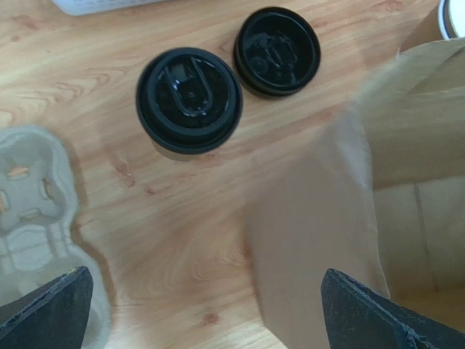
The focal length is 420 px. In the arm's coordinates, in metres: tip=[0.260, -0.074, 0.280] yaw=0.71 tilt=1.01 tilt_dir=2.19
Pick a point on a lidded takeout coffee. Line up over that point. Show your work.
Lidded takeout coffee: pixel (189, 99)
Going straight down, the gripper lands at: (167, 279)
Offset right in the image ~ 0.009 m
Offset up in the image ~ 0.143 m
Image right, in the arm's axes = (cos(yaw), sin(yaw)) = (cos(0.71), sin(0.71)) = (0.758, 0.652)
Image up, in the arm's axes = (-sin(yaw), cos(yaw)) = (-0.652, 0.758)
Move = offset right * image right + offset up * image up = 0.009 * (0.758, 0.652) + 0.143 * (-0.652, 0.758) = (-0.086, 0.114) m
Target = tip + move = (0.260, -0.074) + (-0.086, 0.114) = (0.174, 0.040) m
Length of the move = sqrt((-0.086)**2 + 0.114**2) = 0.143 m
Already lined up (within 0.02 m)? 0.143 >= 0.02, so no
